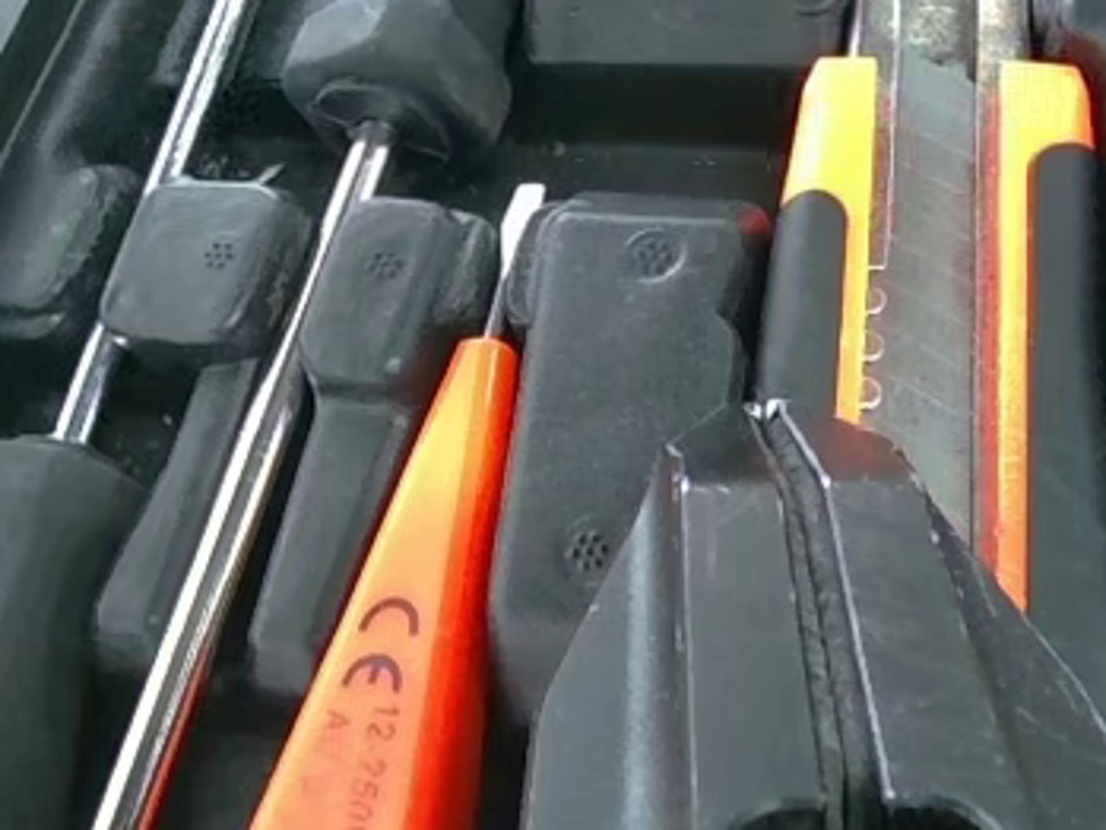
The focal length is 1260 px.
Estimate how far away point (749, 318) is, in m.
0.12
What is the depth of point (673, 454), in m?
0.09
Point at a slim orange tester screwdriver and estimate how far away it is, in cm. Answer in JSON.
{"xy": [397, 701], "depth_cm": 10.0}
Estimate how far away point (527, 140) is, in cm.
14.3
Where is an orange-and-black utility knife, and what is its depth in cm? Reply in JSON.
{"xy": [936, 226], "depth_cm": 11.6}
